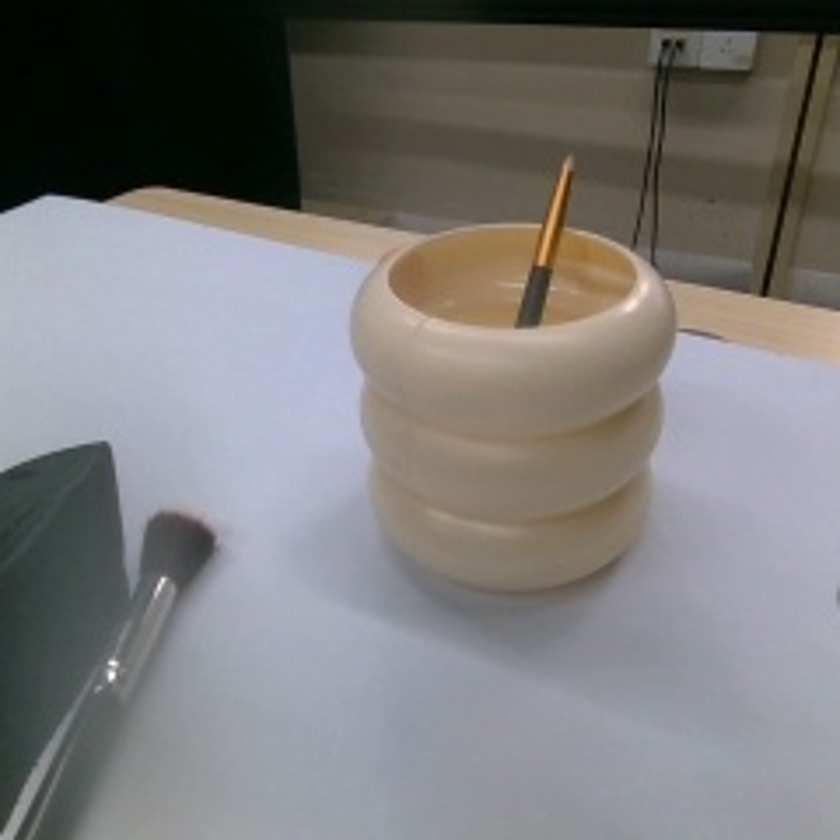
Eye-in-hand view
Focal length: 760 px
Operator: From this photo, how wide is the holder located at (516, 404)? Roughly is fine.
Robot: 9 cm
